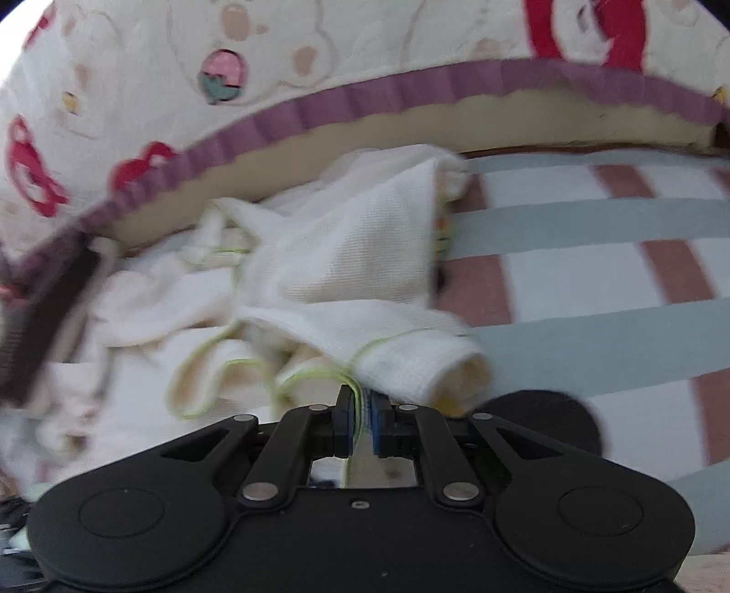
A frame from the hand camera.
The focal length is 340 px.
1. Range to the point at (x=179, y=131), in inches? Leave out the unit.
14.2
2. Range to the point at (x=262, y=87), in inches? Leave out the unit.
12.4
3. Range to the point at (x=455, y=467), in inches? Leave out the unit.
2.5
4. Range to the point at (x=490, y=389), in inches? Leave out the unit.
8.2
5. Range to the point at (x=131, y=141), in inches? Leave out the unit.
14.4
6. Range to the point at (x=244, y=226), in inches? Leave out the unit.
14.9
